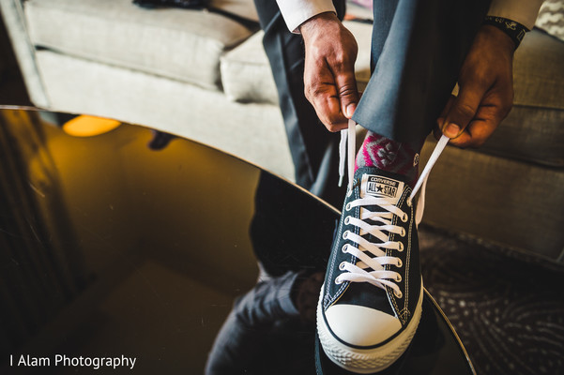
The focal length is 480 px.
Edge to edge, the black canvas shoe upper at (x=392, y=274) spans 9.8 centimeters.
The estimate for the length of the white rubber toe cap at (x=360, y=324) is 7.7 centimeters.
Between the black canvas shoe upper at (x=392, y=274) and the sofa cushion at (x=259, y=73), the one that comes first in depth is the black canvas shoe upper.
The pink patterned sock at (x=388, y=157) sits 60.1 centimeters from the camera.
